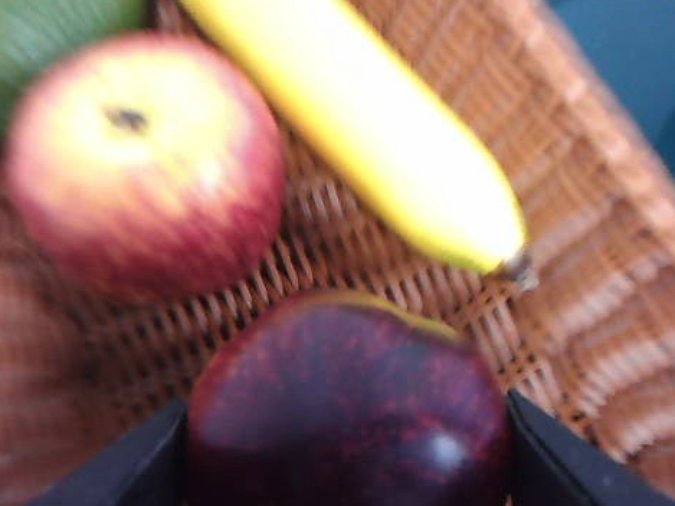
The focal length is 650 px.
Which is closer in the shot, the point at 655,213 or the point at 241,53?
the point at 655,213

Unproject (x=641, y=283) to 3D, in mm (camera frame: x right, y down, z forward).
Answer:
(79, 8, 170)

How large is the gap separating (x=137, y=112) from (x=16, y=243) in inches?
2.87

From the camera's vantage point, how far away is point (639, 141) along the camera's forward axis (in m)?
0.243

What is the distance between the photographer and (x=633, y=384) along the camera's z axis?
178 millimetres

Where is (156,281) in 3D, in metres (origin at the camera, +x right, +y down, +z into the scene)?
(-0.045, 0.007, 0.164)

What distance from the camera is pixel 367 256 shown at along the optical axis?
217 mm

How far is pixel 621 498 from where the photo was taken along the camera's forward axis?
83 mm

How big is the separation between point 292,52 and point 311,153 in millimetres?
40

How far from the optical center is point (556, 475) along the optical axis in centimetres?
9.4

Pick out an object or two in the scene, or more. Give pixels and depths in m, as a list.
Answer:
- plum (346, 450): 0.093 m
- wicker basket (598, 272): 0.179 m
- yellow banana (338, 99): 0.193 m
- green fruit (29, 19): 0.190 m
- red-yellow fruit (144, 163): 0.154 m

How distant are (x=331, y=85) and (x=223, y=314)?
79 mm

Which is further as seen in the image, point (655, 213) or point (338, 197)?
point (338, 197)

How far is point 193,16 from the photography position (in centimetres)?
20.5

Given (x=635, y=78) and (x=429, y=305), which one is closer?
(x=429, y=305)

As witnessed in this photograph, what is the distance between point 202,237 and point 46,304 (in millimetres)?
70

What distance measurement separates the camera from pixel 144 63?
16.8cm

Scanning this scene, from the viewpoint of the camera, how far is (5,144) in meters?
0.197
